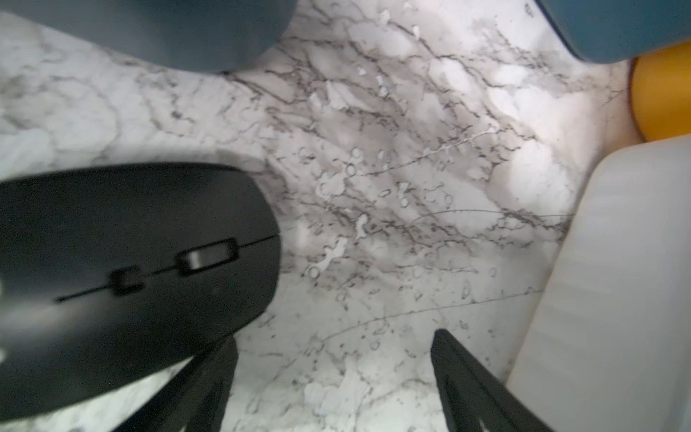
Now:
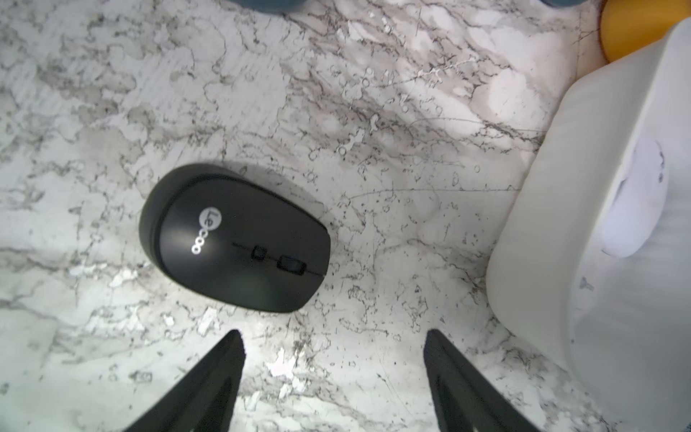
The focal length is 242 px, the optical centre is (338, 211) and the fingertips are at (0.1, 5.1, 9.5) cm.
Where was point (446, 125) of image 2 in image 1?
[457, 219]
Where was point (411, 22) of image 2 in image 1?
[417, 82]
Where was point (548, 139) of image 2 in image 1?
[578, 231]
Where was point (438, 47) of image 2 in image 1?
[450, 115]
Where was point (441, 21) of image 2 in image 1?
[455, 80]
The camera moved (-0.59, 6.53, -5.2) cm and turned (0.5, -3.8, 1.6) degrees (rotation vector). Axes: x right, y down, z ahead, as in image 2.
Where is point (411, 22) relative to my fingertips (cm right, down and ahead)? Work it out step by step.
In image 1: (417, 82)
Lens distortion: small, but non-square pixels can throw off triangulation
Depth by eye ≈ 17.7 cm
Right of the camera ≈ 5.4 cm
Down from the camera ≈ -12.9 cm
From the fingertips = (right, down, depth) − fingertips = (5.4, -12.9, 17.7) − (0.1, 5.1, 9.5) = (5.3, -18.0, 8.2) cm
Would closing now pinch that exact spot? no
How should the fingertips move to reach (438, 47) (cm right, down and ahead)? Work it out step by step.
In image 1: (450, 115)
Lens distortion: small, but non-square pixels can throw off triangulation
Depth by eye ≈ 18.3 cm
Right of the camera ≈ 7.6 cm
Down from the camera ≈ -11.6 cm
From the fingertips = (right, down, depth) − fingertips = (7.6, -11.6, 18.3) − (0.1, 5.1, 9.5) = (7.5, -16.7, 8.8) cm
Would closing now pinch that exact spot? no
